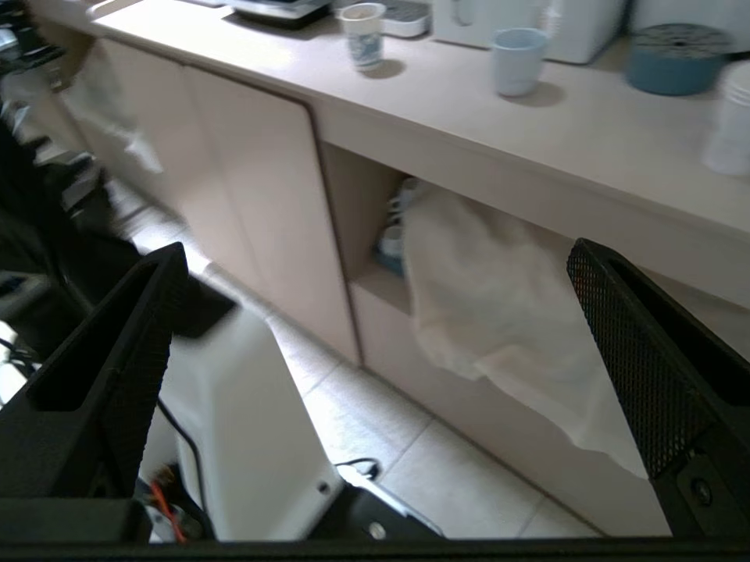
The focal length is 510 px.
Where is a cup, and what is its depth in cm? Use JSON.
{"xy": [522, 41], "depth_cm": 71.9}
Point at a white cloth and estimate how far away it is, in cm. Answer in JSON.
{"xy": [501, 330], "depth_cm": 100.5}
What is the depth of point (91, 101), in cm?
205.8
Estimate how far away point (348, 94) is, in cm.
82.7
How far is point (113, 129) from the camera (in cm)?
200.2
